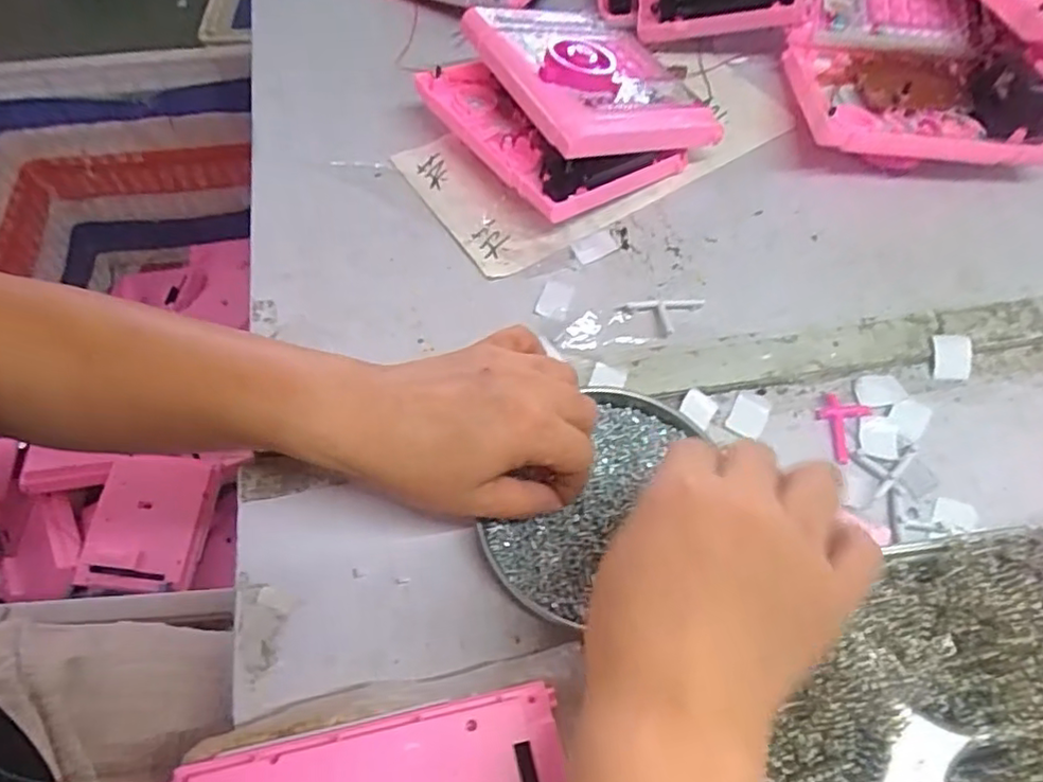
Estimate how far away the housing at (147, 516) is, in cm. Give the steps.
Edges: (73, 581), (217, 466)
Physical size ≈ 21.1 cm
Size in pixels = √((217 − 73)² + (581 − 466)²) = 184 px
Focal length ≈ 660 px
Distance = focal length × physical size ÷ size in pixels = 660 × 21.1 ÷ 184 = 75.7 cm
